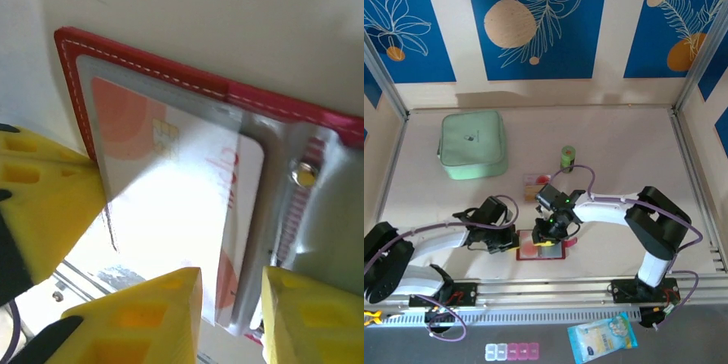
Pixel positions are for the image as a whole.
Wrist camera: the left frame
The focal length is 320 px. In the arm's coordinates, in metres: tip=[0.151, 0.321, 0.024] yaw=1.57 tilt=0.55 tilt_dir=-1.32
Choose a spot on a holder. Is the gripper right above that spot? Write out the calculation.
Holder: at (295, 107)
Spot straight below the gripper: (240, 271)
Gap right in the image ≈ 0.009 m
Gap up in the image ≈ 0.054 m
Image right, in the arm's axes = (cos(yaw), sin(yaw)) = (cos(1.57), sin(1.57)) = (0.001, 1.000)
Image up, in the arm's axes = (-sin(yaw), cos(yaw)) = (-1.000, 0.001)
Move = gap right * image right + gap up * image up = 0.009 * (0.001, 1.000) + 0.054 * (-1.000, 0.001) = (-0.054, 0.009) m
Target = tip + move = (0.151, 0.321) + (-0.054, 0.009) = (0.097, 0.330) m
Length of the move = sqrt((-0.054)^2 + 0.009^2) = 0.055 m
Lined up (within 0.02 m)? 0.055 >= 0.02, so no
